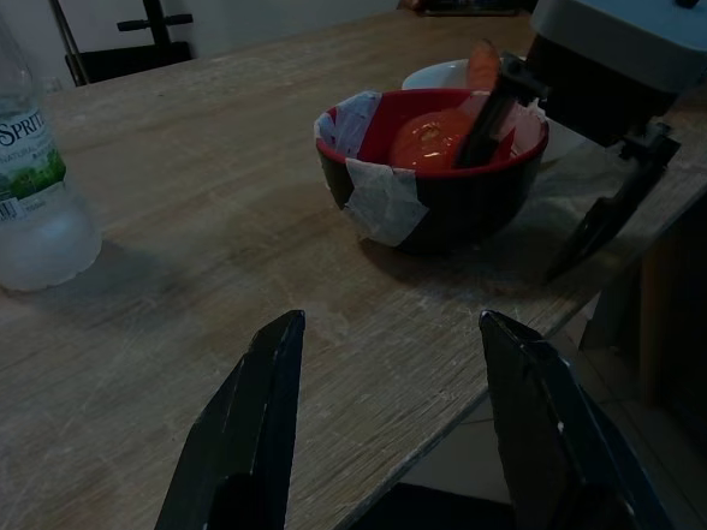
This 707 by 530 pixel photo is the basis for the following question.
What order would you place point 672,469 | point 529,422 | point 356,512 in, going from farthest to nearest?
point 672,469
point 356,512
point 529,422

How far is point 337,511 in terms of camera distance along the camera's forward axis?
6.45 inches

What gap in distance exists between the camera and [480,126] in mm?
251

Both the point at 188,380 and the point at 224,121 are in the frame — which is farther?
the point at 224,121

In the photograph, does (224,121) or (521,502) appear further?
(224,121)

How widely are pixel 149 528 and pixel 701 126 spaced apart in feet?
1.59

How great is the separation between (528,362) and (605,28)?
5.96 inches

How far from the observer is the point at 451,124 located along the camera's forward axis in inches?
11.11

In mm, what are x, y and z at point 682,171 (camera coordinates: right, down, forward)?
(238, -68, 340)

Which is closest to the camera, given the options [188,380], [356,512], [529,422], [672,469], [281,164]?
[529,422]

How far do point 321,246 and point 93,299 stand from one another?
0.13 meters

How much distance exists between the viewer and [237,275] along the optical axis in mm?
270

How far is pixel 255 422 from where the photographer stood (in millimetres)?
71

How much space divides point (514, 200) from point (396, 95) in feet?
0.35

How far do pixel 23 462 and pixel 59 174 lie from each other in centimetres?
15.0

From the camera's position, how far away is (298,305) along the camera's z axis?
24.7 cm

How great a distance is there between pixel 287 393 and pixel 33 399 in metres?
0.18

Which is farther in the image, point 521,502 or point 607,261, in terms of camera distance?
point 607,261

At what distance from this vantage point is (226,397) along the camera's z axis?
7.7 cm

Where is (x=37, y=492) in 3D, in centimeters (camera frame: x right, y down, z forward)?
(-11.7, 8.4, 17.4)

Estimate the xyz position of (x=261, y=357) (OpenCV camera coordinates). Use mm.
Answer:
(-16, 17, 85)

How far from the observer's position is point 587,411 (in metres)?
0.07

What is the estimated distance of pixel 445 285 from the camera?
0.26 metres
